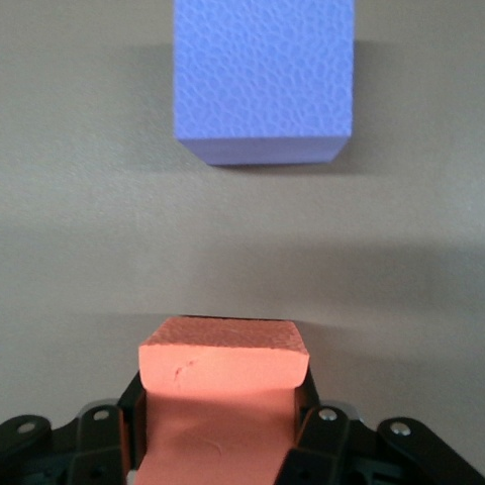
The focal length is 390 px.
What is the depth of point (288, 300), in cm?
19.3
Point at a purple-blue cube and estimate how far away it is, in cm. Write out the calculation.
Pixel: (265, 66)
Edges: (174, 82), (352, 82)
Apparent size = 352 - 174 = 178 px
Actual size ~ 5.9 cm
Depth = focal length * actual size / apparent size = 390 * 5.9 / 178 = 12.9 cm
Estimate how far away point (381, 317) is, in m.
0.191
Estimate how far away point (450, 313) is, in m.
0.188
